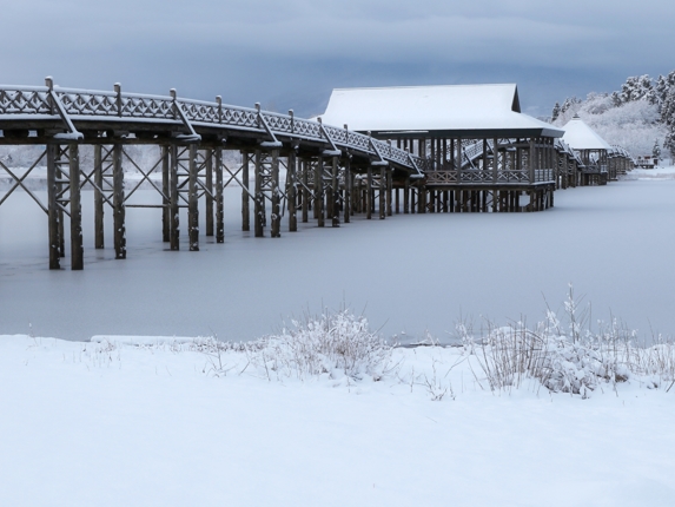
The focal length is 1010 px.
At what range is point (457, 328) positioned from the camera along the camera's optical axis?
1600 cm

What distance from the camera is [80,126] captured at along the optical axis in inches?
1074

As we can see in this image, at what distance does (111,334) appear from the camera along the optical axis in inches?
640

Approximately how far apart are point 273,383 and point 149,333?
7379 mm

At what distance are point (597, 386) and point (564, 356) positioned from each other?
0.42m

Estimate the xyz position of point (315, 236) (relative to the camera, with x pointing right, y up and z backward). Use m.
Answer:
(-0.87, 0.66, -39.06)

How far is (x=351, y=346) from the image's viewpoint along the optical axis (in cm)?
1012

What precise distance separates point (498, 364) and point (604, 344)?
5.64 ft

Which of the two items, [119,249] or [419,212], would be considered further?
[419,212]

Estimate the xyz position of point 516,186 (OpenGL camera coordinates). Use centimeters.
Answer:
(918, 341, -5204)

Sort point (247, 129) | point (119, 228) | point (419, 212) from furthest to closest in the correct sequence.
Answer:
point (419, 212), point (247, 129), point (119, 228)

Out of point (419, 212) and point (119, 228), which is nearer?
point (119, 228)

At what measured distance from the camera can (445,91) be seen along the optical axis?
58290mm

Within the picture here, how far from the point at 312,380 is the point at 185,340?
4.52m

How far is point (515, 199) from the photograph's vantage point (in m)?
54.6

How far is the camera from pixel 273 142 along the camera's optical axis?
37.4 m

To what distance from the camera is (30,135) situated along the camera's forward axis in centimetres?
2603

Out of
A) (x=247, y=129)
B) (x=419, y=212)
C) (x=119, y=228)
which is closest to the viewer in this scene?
(x=119, y=228)

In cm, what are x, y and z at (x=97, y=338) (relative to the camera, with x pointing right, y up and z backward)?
(-338, -120, -1413)

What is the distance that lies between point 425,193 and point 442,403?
2197 inches

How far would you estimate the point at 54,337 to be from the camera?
50.0ft

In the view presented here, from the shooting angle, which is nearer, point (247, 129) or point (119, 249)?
point (119, 249)

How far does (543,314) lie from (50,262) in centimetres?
1507
